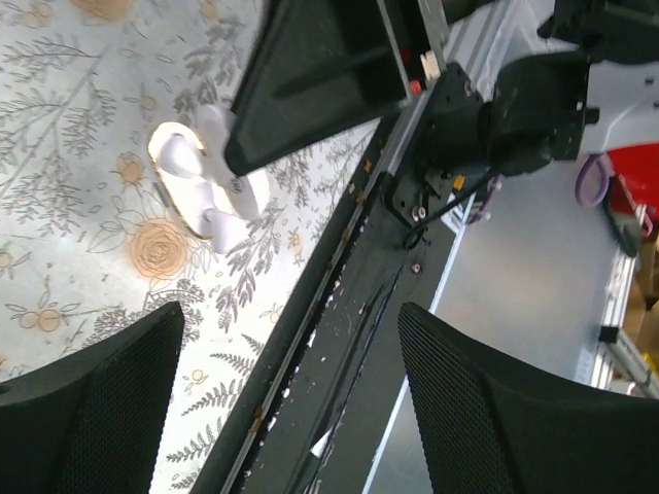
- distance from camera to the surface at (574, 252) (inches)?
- Around 26.6 in
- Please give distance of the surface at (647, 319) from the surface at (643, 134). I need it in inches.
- Around 118.4 in
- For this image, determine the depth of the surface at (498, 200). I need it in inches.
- Around 21.7 in
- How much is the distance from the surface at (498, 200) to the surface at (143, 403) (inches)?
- Around 20.4 in
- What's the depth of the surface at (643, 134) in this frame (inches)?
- Around 13.4 in
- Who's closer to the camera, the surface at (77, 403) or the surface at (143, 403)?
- The surface at (77, 403)
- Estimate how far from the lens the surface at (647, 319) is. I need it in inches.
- Around 109.4 in
